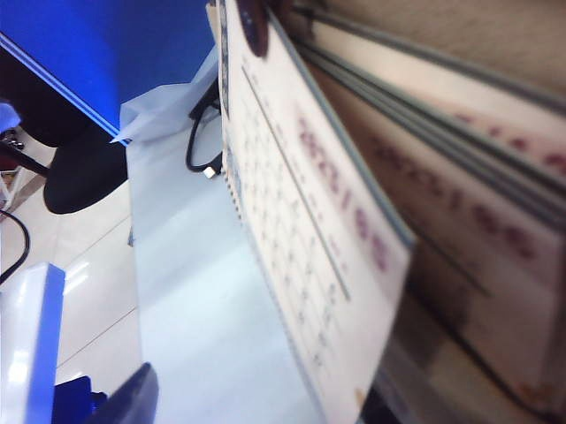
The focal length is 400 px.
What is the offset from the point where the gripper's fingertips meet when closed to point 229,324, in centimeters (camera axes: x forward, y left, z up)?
(12.9, 2.4, -2.6)

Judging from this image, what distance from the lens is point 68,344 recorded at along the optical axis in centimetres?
168.3

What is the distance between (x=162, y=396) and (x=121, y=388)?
0.523 feet

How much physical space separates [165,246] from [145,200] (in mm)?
78

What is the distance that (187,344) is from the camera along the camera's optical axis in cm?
23.4

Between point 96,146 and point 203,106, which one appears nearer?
point 203,106

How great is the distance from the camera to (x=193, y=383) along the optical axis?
216mm

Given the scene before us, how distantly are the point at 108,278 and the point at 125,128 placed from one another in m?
1.557

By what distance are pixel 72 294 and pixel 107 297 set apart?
1.017 ft

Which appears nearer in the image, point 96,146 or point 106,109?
point 106,109

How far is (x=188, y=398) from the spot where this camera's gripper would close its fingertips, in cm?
13.9

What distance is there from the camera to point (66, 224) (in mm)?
2384

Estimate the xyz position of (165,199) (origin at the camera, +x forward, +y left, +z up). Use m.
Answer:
(0.345, 0.105, 0.010)

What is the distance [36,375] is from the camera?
0.320 metres

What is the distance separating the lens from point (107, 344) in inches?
60.36

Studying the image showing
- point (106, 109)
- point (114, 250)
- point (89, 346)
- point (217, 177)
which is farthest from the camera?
point (114, 250)

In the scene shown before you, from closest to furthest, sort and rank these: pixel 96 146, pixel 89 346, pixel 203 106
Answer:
pixel 203 106 → pixel 96 146 → pixel 89 346

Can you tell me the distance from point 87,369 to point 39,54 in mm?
1450

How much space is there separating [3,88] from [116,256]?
0.807 metres

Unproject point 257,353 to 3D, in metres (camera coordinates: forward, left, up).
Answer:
(0.203, 0.015, -0.072)

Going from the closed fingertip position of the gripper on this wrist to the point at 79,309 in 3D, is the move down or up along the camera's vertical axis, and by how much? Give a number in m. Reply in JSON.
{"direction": "down", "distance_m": 0.399}

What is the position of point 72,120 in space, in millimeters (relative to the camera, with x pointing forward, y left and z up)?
(1510, 807, 337)

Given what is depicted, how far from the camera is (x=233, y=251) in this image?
0.257m

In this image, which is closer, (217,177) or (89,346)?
(217,177)

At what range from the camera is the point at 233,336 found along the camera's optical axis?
0.716 ft

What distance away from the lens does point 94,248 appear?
2.022 meters
